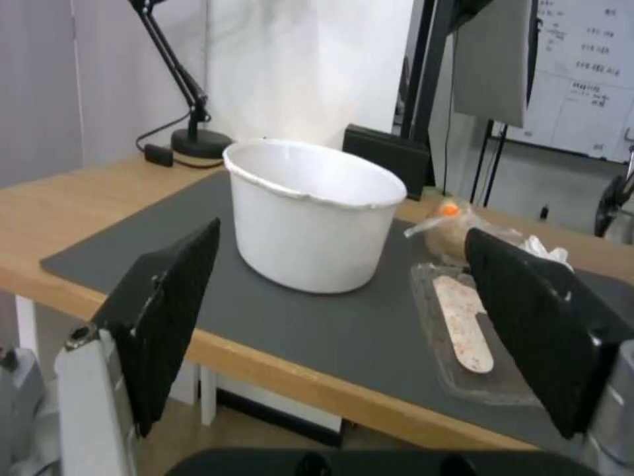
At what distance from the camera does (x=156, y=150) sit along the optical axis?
619 mm

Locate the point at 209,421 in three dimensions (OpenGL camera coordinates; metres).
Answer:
(-0.404, -0.515, -1.197)

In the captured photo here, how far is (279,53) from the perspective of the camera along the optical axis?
88.2 centimetres

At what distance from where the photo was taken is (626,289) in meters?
0.535

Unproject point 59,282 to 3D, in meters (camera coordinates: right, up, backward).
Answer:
(-0.247, -0.031, -0.303)

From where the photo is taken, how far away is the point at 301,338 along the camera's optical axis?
30.5 cm

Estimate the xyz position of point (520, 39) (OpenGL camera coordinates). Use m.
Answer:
(0.982, 0.717, -1.522)

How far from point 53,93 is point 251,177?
0.942 metres

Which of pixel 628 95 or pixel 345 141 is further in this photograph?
pixel 628 95

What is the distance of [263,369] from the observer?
0.278 metres

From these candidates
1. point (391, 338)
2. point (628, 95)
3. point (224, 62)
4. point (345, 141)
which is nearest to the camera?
point (391, 338)

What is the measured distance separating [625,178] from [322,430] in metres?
2.289

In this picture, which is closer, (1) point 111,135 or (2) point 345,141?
(2) point 345,141

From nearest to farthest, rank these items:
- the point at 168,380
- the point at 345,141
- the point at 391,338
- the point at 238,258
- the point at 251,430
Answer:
the point at 168,380 → the point at 391,338 → the point at 238,258 → the point at 345,141 → the point at 251,430

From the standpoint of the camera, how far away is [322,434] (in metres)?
1.183

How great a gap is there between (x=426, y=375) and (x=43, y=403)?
281 mm

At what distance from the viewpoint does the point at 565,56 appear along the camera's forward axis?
7.997ft

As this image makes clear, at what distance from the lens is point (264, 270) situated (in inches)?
14.11

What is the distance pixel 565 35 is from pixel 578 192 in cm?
108.0

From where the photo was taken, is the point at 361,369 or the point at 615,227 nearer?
the point at 361,369

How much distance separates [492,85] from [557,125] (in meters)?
1.338

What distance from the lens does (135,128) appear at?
1016 millimetres

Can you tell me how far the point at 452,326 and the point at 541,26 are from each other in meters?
2.923
